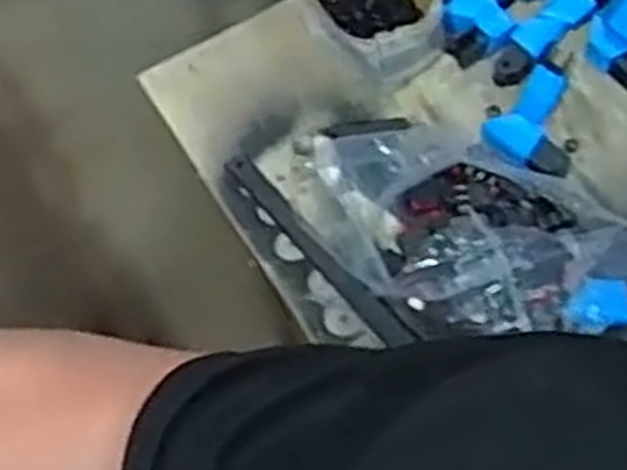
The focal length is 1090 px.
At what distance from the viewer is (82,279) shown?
1.86 meters

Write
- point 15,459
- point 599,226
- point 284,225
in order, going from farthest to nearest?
1. point 284,225
2. point 599,226
3. point 15,459

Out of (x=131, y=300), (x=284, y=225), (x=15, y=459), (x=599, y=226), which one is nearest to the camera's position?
(x=15, y=459)

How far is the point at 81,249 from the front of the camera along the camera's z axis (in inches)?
73.71

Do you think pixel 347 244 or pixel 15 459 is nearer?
pixel 15 459

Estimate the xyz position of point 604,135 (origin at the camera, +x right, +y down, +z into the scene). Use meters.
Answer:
(0.268, -0.092, 0.988)

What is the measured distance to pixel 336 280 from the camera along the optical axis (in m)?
0.92

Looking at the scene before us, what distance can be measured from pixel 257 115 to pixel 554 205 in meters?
0.29

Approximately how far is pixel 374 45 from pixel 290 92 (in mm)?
96

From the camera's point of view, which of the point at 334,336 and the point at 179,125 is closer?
the point at 334,336

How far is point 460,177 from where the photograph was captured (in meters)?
0.94

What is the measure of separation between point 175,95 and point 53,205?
3.045 feet

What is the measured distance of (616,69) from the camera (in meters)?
1.02

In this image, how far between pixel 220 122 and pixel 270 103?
0.05 metres

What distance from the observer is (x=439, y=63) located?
1.05 metres

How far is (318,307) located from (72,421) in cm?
49.3

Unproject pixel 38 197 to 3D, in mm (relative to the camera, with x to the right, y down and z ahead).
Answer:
(-469, -65, 1901)

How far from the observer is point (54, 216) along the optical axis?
6.221 feet

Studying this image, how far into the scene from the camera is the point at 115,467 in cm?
42.9

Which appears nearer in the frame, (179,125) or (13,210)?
(179,125)

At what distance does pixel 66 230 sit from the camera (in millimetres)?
1889

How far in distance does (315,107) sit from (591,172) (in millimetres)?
268

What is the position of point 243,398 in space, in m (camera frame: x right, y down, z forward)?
(-0.025, 0.059, 0.399)
